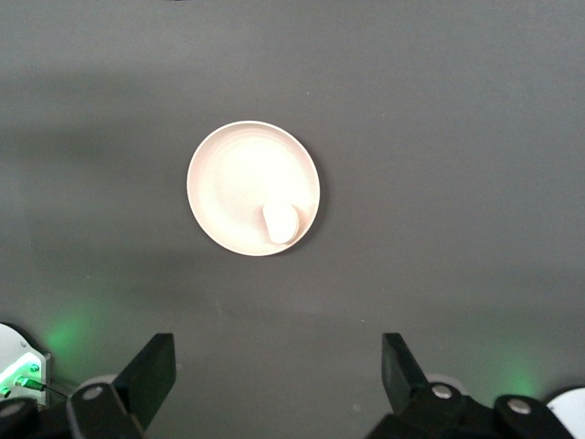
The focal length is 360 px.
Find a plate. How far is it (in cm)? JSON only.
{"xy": [249, 166], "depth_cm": 51.8}
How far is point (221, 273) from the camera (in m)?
0.57
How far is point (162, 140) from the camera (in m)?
0.53
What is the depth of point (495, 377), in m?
0.55
